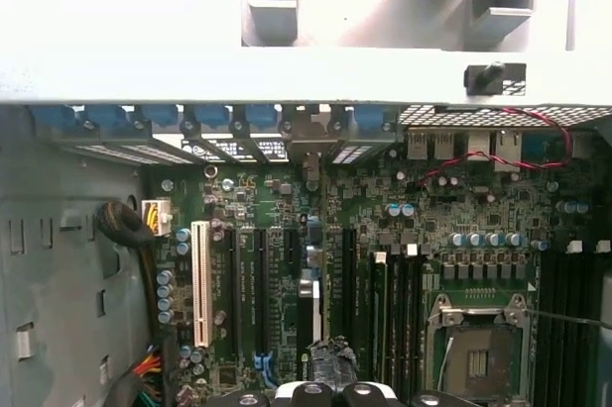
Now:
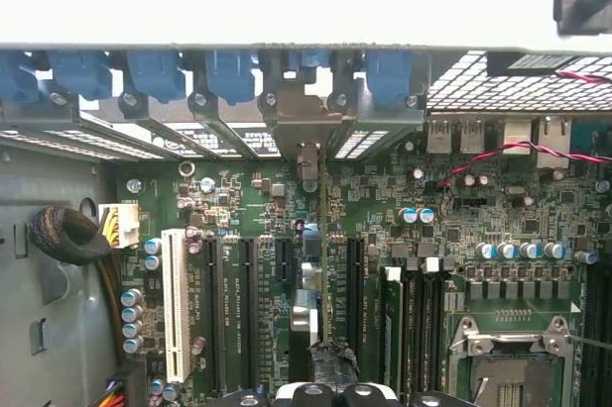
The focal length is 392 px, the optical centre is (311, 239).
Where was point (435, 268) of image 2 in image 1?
[414, 253]
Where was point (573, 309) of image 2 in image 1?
[530, 288]
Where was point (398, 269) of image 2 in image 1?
[384, 253]
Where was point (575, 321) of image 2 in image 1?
[532, 298]
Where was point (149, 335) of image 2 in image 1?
[178, 309]
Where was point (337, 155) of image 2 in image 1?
[334, 161]
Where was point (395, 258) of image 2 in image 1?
[382, 245]
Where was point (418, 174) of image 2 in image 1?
[400, 176]
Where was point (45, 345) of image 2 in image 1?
[105, 310]
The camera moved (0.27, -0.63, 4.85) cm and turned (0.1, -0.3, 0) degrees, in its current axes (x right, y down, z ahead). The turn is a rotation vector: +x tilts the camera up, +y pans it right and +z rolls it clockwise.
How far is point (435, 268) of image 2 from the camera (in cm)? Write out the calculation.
In image 1: (414, 253)
Lens distortion: small
With the camera's turn undone = (414, 253) rotated by (-0.1, 0.3, 0) degrees = (416, 254)
Disparity in x = 416 − 435 = -19 px
Pixels from centre = 416 − 311 = 105 px
Depth = (focal length × move right − pixels from centre × move ahead) / disparity = (392 × 0.27 − 105 × 4.85) / (-19) = (105.84 − 509.25) / (-19) = -403.41 / (-19) = 21.2 cm
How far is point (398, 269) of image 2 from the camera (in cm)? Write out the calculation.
In image 1: (384, 253)
Lens distortion: small
With the camera's turn undone = (384, 253) rotated by (-0.1, 0.3, 0) degrees = (386, 254)
Disparity in y = 254 − 269 = -15 px
Pixels from centre = 254 − 239 = 15 px
Depth = (focal length × move down − pixels from centre × move ahead) / disparity = (392 × (-0.63) − 15 × 4.85) / (-15) = (-246.96 − 72.75) / (-15) = -319.71 / (-15) = 21.3 cm
